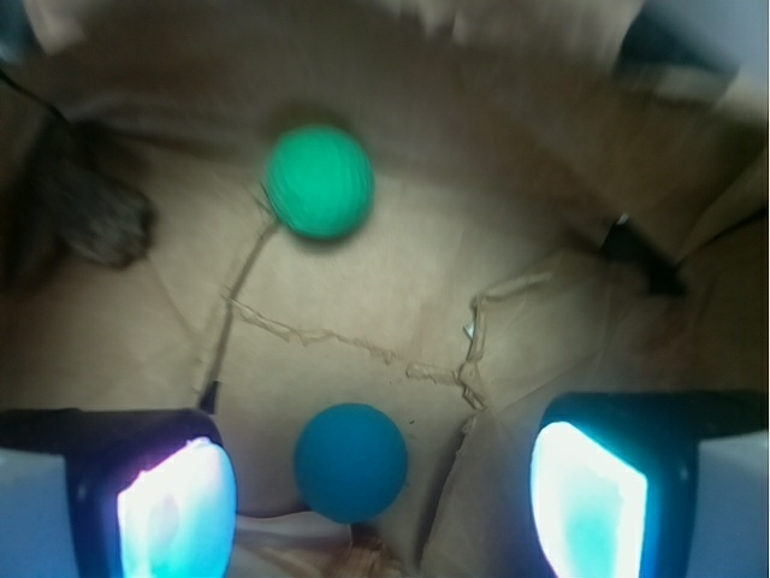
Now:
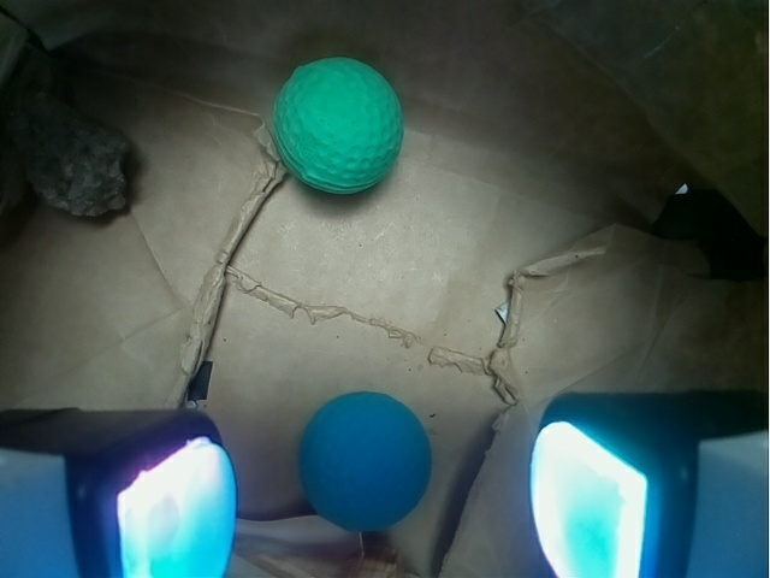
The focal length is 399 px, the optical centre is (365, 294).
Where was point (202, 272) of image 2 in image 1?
[209, 305]
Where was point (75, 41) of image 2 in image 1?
[93, 112]
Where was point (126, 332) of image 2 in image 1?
[147, 359]
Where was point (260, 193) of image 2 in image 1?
[257, 237]
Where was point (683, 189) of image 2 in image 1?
[623, 219]
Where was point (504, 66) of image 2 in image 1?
[457, 123]
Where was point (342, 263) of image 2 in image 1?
[328, 293]
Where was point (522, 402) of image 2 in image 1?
[490, 408]
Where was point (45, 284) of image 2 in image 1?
[75, 320]
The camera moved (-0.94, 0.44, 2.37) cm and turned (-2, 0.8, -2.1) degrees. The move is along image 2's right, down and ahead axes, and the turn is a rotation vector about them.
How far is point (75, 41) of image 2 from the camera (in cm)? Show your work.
Same point in image 1: (93, 112)
Lens distortion: too large to triangulate
Estimated depth ≈ 12.5 cm
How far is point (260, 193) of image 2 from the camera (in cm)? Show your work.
Same point in image 1: (257, 237)
Lens distortion: small
Corrected for the turn = (257, 237) rotated by (2, -0.8, 2.1) degrees = (253, 218)
Shift in y = 218 - 193 = 25 px
Pixels from centre = 218 - 294 = -76 px
Depth = (focal length * move down - pixels from centre * move ahead) / shift = (399 * 0.44 - (-76) * 2.37) / 25 = (175.56 - (-180.12)) / 25 = 355.68 / 25 = 14.2 cm
